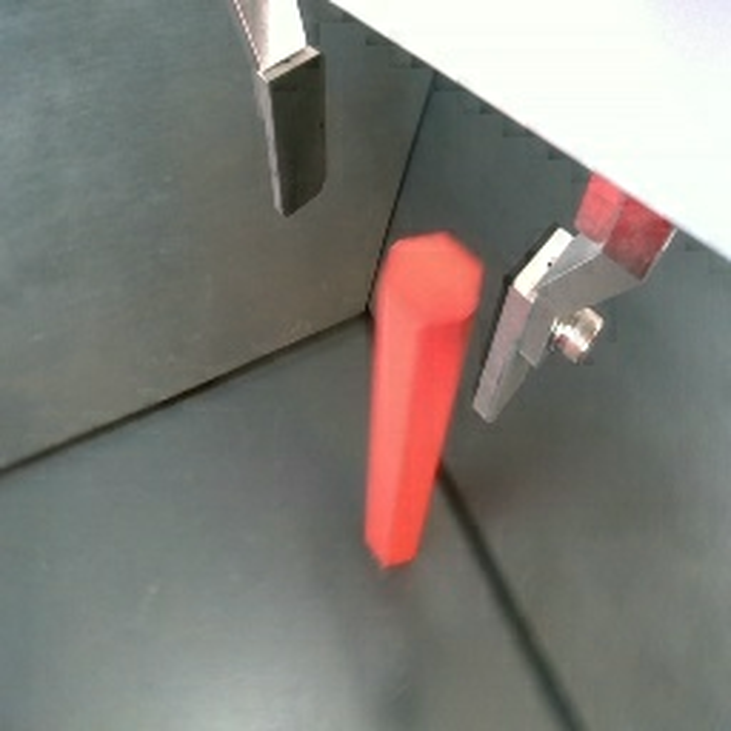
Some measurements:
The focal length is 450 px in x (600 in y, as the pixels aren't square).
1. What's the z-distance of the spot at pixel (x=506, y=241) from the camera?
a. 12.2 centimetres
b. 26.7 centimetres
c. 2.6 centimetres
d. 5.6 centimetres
b
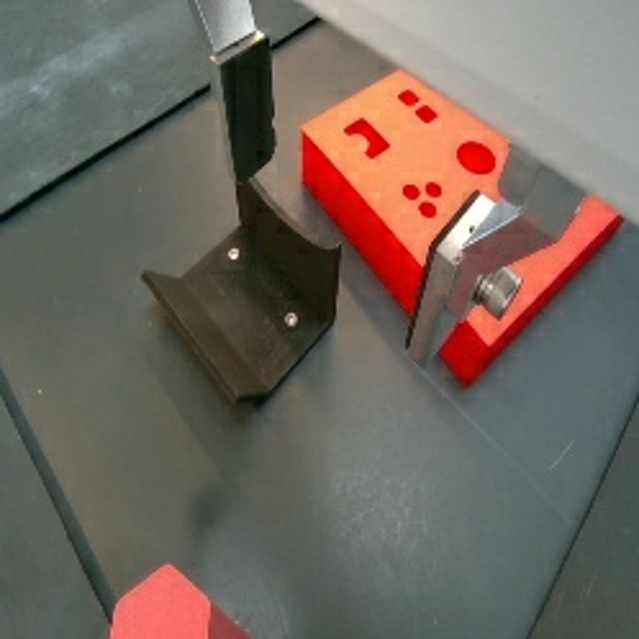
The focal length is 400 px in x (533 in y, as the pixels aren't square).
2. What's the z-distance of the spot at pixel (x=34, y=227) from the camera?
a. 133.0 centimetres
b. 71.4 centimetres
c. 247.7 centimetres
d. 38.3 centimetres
d
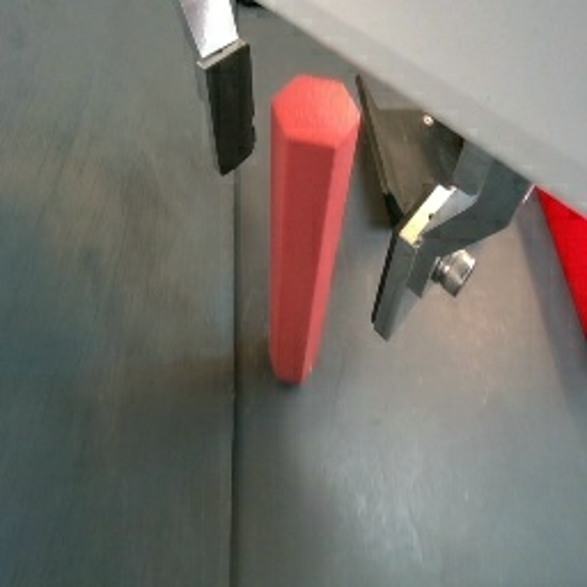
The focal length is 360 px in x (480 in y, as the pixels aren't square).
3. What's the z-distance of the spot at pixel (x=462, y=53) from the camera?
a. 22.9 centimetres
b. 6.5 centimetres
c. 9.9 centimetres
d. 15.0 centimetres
b
